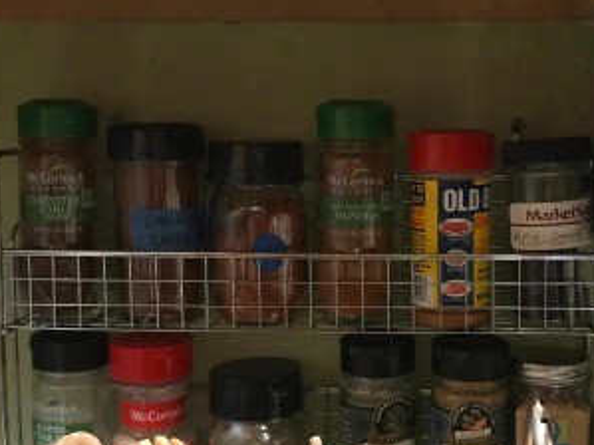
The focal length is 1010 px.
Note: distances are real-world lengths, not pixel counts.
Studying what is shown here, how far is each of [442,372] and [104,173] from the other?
336mm

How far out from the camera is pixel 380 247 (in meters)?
0.80

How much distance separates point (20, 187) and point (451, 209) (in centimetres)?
36

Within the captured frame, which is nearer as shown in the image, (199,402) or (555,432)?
(555,432)

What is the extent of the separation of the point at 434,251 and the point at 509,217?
0.07 meters

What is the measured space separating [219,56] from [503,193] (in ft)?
0.89

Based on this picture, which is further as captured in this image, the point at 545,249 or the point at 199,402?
the point at 199,402

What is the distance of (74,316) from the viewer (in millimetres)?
829

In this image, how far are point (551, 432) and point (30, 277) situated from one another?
1.37ft

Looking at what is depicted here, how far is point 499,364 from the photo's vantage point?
2.57 ft

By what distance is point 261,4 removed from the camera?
34.1 inches

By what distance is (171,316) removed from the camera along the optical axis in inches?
32.3

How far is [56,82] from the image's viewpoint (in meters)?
0.91

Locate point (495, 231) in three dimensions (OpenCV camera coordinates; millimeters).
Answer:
(170, 8, 859)

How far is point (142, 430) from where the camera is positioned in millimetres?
826

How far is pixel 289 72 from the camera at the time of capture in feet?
2.89

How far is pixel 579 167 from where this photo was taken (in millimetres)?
761

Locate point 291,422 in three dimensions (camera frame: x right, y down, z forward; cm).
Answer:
(0, 16, 82)

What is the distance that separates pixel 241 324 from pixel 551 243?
0.25 metres

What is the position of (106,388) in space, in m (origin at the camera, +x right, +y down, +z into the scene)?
(-0.16, 0.14, 0.87)
